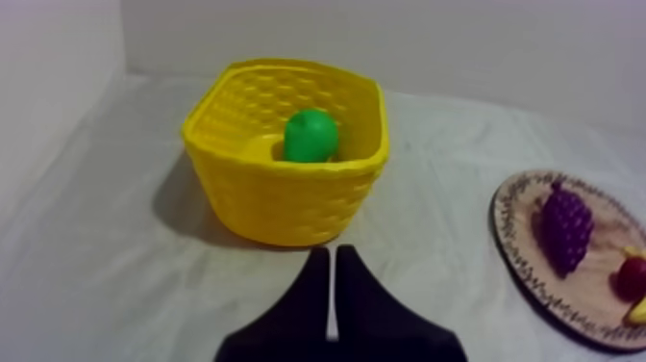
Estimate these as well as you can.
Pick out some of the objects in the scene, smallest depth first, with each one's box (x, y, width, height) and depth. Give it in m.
1. red toy fruit: [615, 257, 31, 43]; 0.329 m
2. decorated plate: [492, 170, 154, 180]; 0.337 m
3. purple toy grapes: [541, 181, 53, 95]; 0.380 m
4. green toy fruit: [284, 110, 54, 53]; 0.431 m
5. yellow basket: [183, 59, 205, 187]; 0.459 m

